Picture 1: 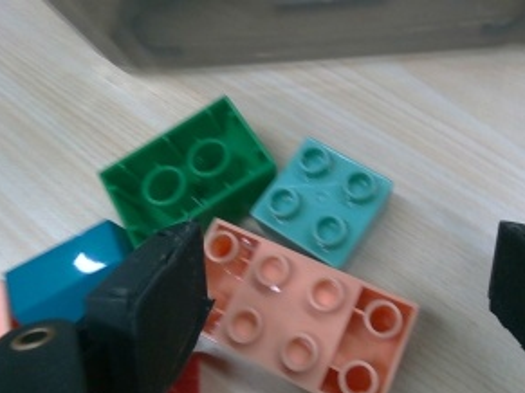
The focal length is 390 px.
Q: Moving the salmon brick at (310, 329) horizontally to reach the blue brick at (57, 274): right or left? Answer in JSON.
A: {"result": "left"}
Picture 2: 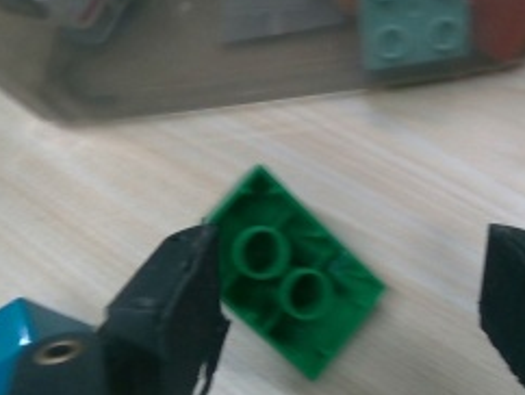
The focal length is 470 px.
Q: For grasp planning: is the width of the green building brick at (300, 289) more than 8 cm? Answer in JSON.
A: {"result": false}
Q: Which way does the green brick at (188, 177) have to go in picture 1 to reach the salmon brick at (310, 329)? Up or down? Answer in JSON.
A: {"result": "down"}
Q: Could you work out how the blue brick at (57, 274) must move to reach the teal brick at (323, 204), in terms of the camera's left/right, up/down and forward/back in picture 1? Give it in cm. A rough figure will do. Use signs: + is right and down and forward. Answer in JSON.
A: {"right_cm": 7, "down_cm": -2, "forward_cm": 1}
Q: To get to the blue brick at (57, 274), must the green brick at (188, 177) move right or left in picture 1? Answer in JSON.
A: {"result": "left"}
